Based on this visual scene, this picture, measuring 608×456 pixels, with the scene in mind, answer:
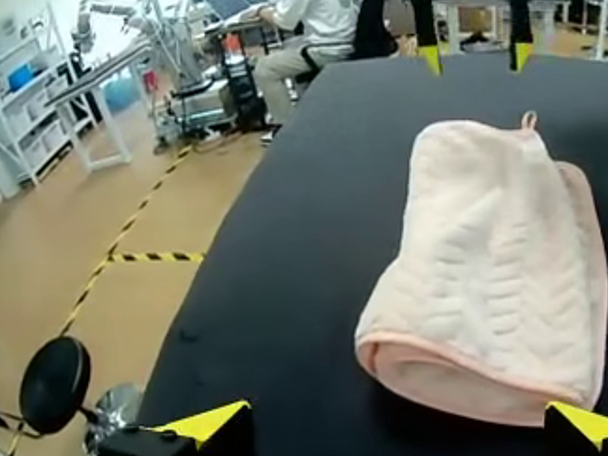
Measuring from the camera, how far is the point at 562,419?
78 millimetres

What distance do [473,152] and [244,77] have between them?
7.957ft

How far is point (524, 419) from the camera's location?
0.215 meters

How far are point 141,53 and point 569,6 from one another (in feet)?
14.481

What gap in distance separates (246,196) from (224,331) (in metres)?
0.220

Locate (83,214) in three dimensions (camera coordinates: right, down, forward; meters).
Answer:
(-1.584, -0.122, 2.516)

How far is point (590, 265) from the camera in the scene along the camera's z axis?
285 millimetres

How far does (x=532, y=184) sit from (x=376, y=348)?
234 millimetres

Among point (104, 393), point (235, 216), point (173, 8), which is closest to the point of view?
point (235, 216)

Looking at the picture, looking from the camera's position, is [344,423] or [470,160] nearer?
[344,423]

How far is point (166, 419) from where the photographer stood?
1.019 feet

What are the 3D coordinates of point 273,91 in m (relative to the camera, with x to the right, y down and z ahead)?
(-0.200, -0.774, 2.171)

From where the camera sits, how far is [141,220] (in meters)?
2.178

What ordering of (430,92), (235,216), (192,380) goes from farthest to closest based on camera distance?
1. (430,92)
2. (235,216)
3. (192,380)

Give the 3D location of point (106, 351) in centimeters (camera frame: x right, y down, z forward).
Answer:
(-87.9, 49.5, 150.5)

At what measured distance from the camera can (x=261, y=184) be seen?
55.1cm

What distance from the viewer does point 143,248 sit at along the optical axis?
6.419 ft

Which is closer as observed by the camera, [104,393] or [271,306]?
[271,306]

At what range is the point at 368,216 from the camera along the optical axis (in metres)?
0.437

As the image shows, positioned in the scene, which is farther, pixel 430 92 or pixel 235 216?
pixel 430 92

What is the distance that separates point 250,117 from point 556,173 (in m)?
2.454

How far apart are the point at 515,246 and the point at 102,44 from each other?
13.121ft

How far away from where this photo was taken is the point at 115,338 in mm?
1544
